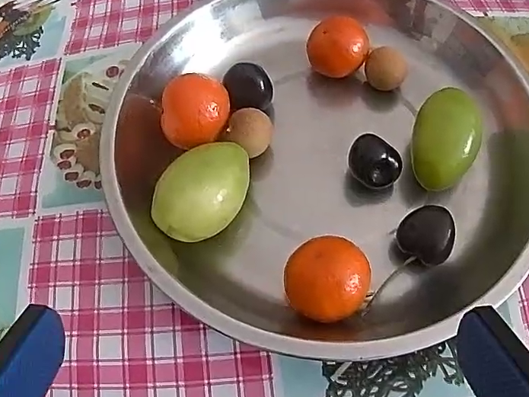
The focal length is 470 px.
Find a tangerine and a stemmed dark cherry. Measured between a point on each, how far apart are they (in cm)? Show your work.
Tangerine: pixel (327, 276), depth: about 18.3 cm
Stemmed dark cherry: pixel (426, 233), depth: about 20.2 cm
Gap in the image plane: about 5.1 cm
Depth gap = 20.2 - 18.3 = 1.9 cm
Total distance = sqrt(gap in the image plane^2 + depth gap^2) = sqrt(5.1^2 + 1.9^2) = 5.4 cm
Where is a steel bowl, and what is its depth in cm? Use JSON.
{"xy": [511, 78], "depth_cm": 23.3}
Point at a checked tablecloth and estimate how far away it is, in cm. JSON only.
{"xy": [183, 376], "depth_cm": 19.4}
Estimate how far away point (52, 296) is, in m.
0.217
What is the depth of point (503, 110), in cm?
23.8
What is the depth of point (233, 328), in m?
0.173
